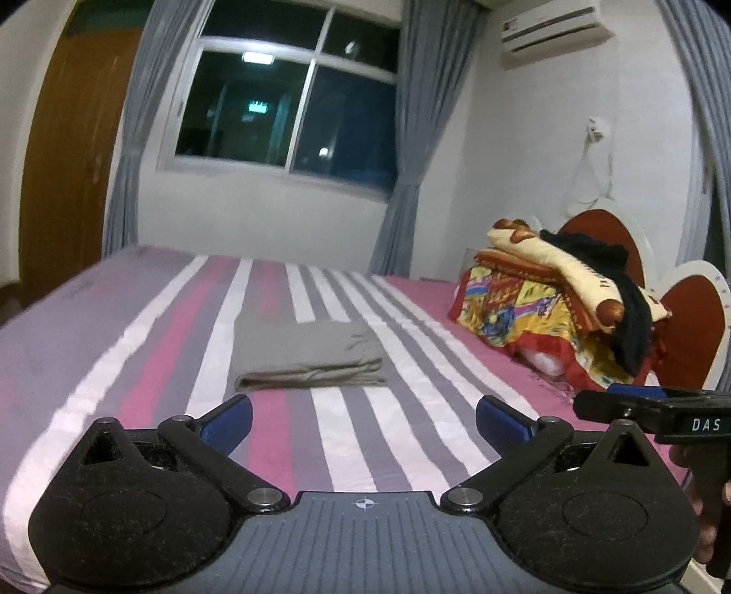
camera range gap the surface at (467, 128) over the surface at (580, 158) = 0.9 metres
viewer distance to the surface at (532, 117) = 1.6 metres
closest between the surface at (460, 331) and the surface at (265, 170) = the surface at (460, 331)
